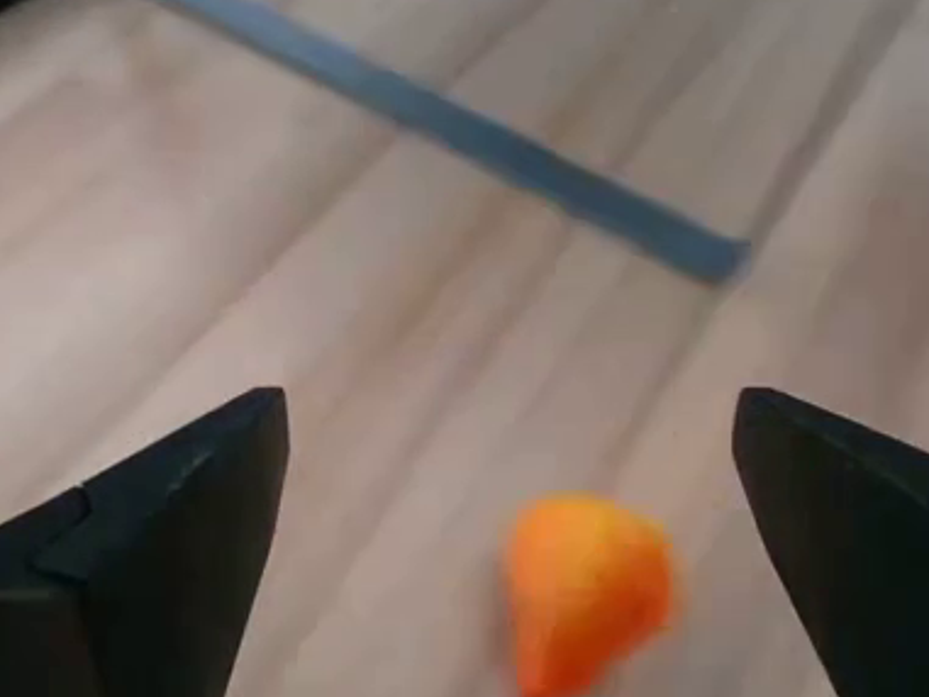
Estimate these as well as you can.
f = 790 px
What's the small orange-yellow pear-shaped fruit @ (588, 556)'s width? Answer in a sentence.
For the small orange-yellow pear-shaped fruit @ (588, 556), the width is 27 millimetres.
